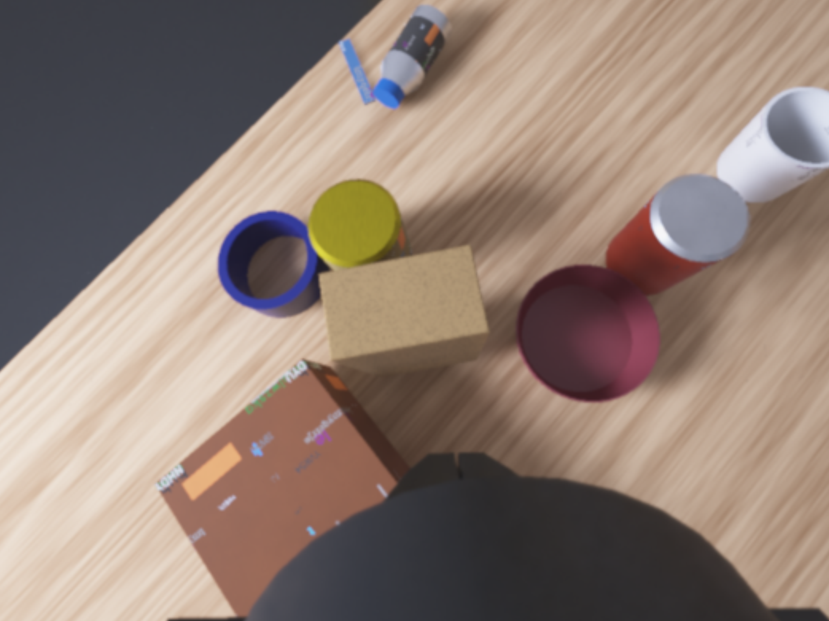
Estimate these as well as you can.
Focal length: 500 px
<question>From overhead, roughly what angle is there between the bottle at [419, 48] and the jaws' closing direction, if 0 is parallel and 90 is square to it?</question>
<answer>60 deg.</answer>
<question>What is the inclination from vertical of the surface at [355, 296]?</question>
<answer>90 deg.</answer>
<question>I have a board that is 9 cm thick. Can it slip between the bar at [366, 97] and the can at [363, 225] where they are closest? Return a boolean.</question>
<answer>True</answer>
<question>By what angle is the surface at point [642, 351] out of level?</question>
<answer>75 deg.</answer>
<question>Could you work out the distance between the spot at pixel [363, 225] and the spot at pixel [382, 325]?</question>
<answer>13 cm.</answer>
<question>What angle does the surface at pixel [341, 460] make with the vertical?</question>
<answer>90 deg.</answer>
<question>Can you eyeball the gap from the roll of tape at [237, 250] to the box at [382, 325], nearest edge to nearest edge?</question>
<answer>6 cm.</answer>
